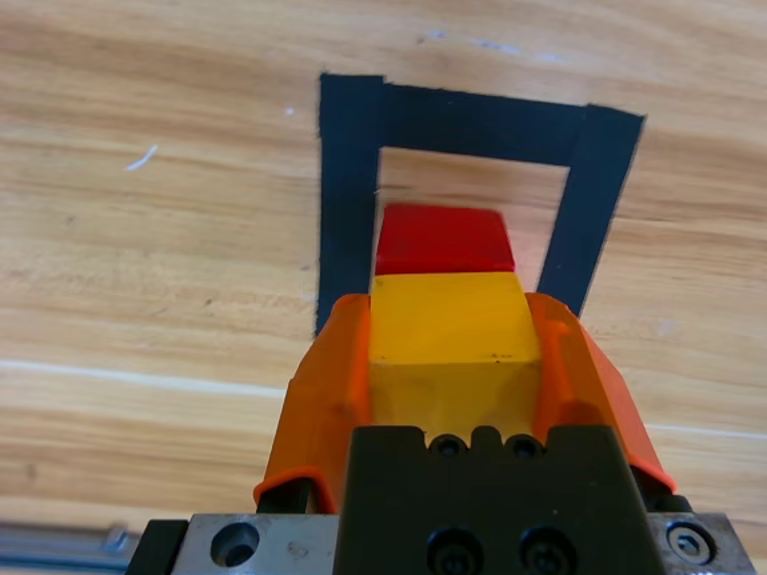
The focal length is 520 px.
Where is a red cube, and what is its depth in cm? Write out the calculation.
Pixel: (443, 239)
Edges: (381, 239), (507, 235)
Size in pixels = √((507 - 381)² + (239 - 235)²) = 126 px
True size ≈ 3.9 cm
Distance from the camera = focal length × true size / size in pixels = 520 × 3.9 / 126 = 16.1 cm
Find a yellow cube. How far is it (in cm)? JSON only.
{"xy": [454, 331], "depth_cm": 12.5}
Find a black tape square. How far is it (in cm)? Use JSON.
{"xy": [480, 124], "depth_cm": 16.7}
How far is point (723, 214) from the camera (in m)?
0.181
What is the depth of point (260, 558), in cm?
7.5
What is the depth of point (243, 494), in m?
0.260
